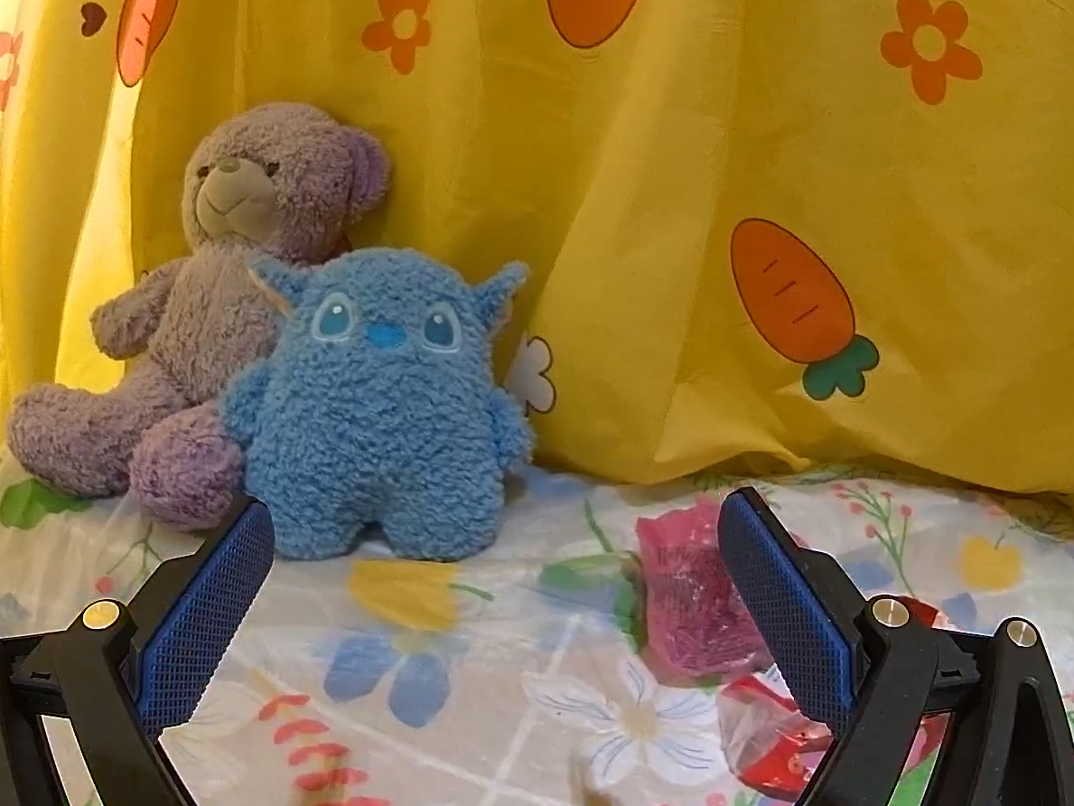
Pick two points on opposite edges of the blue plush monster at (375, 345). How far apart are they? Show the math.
Actual size ≈ 18.2 cm
Edges: (374, 527), (376, 247)
Size in the image = √((376 − 374)² + (527 − 247)²) = 280 px
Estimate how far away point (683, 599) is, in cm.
23.9
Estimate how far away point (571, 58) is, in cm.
33.7
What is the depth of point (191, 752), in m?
0.178
